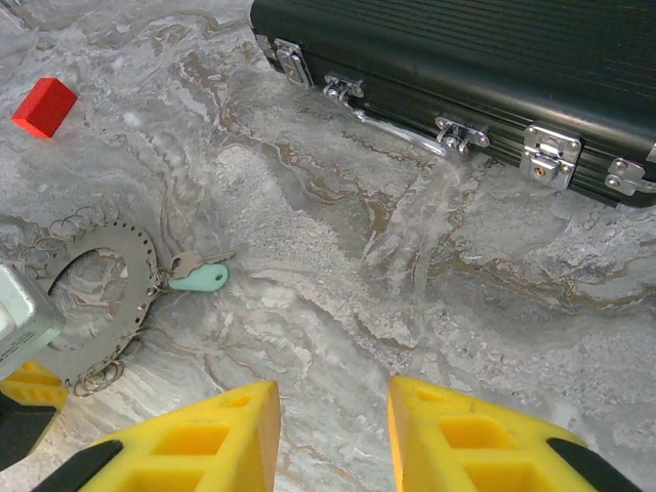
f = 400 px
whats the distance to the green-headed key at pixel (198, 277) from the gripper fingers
about 9 in
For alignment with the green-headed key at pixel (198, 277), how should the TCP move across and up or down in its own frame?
left by 4 in, then down by 3 in
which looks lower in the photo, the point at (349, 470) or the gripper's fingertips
the point at (349, 470)
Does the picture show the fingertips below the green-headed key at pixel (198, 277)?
yes
